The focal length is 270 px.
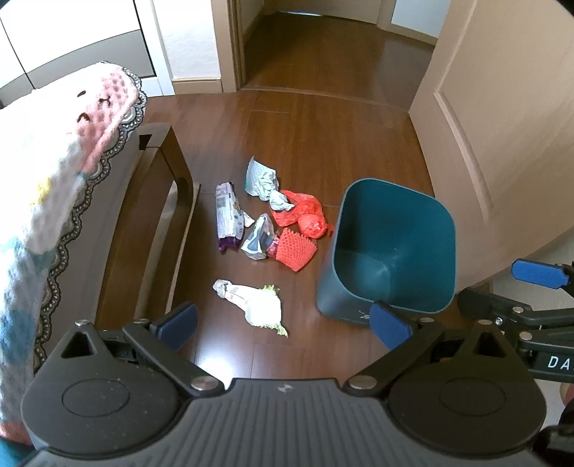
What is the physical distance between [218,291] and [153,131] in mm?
405

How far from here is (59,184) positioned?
0.247 m

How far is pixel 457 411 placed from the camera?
0.043 m

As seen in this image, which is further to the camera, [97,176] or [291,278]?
[291,278]

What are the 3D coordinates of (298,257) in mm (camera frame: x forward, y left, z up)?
(659, -27, -39)

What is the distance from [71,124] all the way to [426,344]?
0.440 metres

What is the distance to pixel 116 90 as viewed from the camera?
32.5 centimetres

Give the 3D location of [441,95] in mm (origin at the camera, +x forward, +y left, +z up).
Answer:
(699, -520, 492)

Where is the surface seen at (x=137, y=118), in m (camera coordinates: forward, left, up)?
(0.345, 0.235, 0.192)

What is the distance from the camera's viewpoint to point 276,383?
0.061 metres

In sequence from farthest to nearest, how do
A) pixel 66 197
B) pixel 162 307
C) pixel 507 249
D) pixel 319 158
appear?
pixel 319 158
pixel 162 307
pixel 507 249
pixel 66 197

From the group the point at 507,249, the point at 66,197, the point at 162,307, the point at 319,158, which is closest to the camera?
the point at 66,197

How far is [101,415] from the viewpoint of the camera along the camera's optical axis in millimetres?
39

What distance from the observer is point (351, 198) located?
0.506 m

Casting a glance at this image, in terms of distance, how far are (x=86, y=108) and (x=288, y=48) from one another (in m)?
1.275

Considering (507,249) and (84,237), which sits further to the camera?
(507,249)

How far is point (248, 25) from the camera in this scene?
1182 mm

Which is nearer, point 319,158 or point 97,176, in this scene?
point 97,176

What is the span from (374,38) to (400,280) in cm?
161.4

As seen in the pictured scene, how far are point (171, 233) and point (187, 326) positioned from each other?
0.609 m

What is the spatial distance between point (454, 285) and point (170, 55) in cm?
123.1

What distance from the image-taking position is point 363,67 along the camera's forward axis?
113.7 centimetres

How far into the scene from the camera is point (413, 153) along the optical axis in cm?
89.5
